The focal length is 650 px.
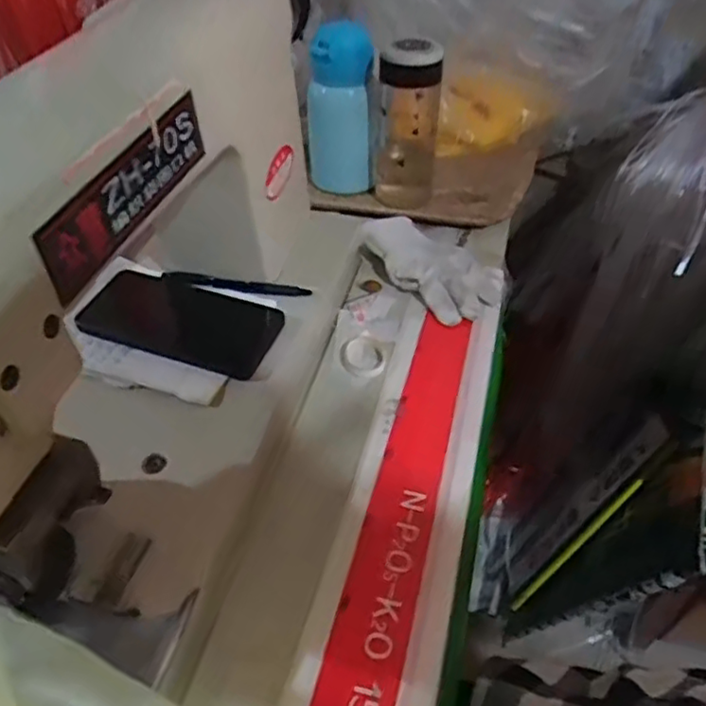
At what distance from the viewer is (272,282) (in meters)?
0.595

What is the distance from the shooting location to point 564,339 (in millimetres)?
1061

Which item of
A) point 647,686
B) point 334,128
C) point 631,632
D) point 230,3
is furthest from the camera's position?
point 631,632

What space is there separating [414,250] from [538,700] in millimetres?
431

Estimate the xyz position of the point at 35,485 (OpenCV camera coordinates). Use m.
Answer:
(-0.183, 0.076, 0.374)

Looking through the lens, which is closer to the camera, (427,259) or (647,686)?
(647,686)

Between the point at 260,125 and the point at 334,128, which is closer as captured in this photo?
the point at 260,125

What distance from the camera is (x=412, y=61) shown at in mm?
648

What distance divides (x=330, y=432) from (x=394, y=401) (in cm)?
7.2

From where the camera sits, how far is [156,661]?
367mm

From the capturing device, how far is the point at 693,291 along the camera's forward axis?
33.75 inches

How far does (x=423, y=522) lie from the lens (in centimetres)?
48.8

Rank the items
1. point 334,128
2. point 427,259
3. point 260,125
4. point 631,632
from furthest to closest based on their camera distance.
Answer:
point 631,632
point 334,128
point 427,259
point 260,125

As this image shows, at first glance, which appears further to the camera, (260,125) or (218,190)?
(260,125)

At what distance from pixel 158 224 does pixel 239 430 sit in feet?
0.710

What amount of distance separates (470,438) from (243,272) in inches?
9.96

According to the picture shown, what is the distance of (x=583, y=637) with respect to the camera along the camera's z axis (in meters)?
1.122

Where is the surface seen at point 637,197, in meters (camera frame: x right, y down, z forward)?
(0.392, -0.214, 0.893)

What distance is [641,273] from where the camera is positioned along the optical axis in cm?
90.4

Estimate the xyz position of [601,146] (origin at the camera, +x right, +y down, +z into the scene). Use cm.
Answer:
(38.6, -32.1, 100.6)

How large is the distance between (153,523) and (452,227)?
477 millimetres

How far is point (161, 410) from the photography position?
494 millimetres

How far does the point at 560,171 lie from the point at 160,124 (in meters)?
0.850
